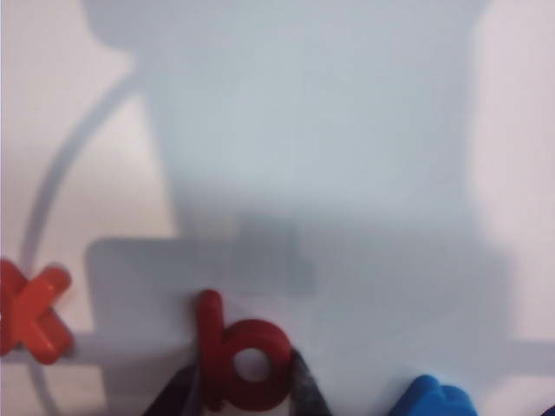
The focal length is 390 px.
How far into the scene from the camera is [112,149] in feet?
0.28

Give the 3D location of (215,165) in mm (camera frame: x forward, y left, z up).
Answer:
(87, 15, 9)

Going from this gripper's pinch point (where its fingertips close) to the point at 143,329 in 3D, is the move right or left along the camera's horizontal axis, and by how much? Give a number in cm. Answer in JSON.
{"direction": "left", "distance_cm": 2.6}

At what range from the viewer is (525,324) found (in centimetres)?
9.9

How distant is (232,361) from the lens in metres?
0.10

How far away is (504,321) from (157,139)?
3.70 inches

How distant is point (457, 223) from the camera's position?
91mm

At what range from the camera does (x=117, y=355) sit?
10.3 cm

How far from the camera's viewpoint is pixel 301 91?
0.08 meters

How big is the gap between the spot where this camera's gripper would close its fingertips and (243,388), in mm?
9

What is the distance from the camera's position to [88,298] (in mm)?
98

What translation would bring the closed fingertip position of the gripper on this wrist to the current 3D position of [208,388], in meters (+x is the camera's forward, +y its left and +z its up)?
(0.002, 0.009, -0.008)

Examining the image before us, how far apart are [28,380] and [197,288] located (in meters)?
0.06

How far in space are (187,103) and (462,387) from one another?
0.10m

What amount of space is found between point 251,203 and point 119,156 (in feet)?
0.10

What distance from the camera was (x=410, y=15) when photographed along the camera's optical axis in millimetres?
78

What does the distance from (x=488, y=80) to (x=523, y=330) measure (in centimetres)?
6.3

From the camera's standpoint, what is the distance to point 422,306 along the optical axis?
98 millimetres

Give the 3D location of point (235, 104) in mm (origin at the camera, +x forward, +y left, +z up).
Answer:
(83, 10, 22)

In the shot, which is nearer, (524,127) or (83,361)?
(524,127)

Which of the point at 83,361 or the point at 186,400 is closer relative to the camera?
the point at 186,400

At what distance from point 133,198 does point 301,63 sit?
4.8 cm

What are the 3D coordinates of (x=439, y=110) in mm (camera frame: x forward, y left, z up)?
(83, -33, 20)
